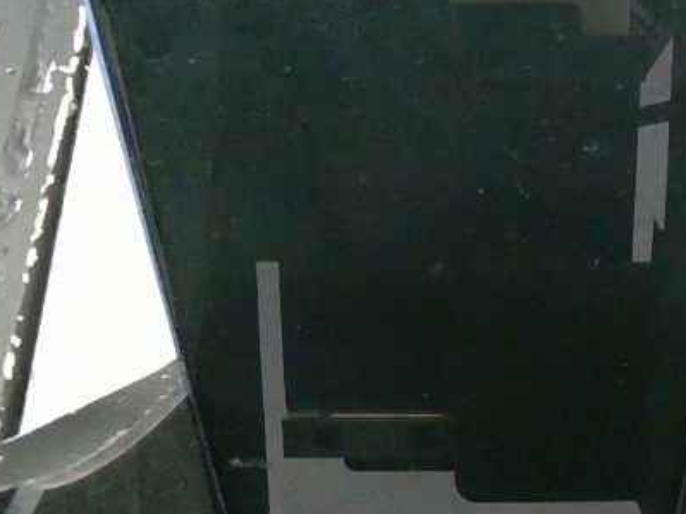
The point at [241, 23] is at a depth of 0.077 metres.
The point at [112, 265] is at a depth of 0.299 metres.
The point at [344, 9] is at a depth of 0.075 metres.
